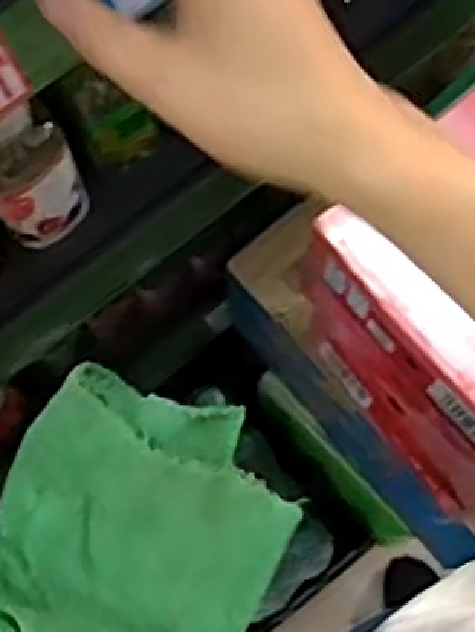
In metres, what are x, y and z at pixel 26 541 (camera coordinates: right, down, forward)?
(-0.087, 0.093, 0.415)

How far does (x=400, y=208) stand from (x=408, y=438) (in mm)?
497

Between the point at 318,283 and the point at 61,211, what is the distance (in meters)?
0.191

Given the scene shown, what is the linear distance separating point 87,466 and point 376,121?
177mm

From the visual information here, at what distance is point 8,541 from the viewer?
1.362 feet

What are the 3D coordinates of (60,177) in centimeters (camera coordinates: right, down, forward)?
(-11.9, -9.3, 67.9)

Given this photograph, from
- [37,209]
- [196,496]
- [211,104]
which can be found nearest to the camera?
[211,104]

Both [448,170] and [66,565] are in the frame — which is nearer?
[448,170]

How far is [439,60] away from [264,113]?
0.840 m

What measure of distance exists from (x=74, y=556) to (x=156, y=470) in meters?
0.056

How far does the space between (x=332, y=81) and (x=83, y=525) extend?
203 millimetres

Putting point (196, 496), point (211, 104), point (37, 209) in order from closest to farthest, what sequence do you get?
point (211, 104), point (196, 496), point (37, 209)

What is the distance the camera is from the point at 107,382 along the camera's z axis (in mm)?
410

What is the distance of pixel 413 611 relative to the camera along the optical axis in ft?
1.659

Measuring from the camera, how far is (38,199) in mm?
676

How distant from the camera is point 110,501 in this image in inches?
15.92

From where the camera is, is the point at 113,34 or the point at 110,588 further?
the point at 110,588

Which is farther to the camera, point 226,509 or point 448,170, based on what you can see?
point 226,509

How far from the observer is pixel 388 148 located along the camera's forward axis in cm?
34.8

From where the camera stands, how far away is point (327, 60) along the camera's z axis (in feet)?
1.134

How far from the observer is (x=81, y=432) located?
402mm

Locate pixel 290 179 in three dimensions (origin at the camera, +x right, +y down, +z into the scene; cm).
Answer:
(1.9, -4.8, 35.4)

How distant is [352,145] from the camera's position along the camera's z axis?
1.131 ft
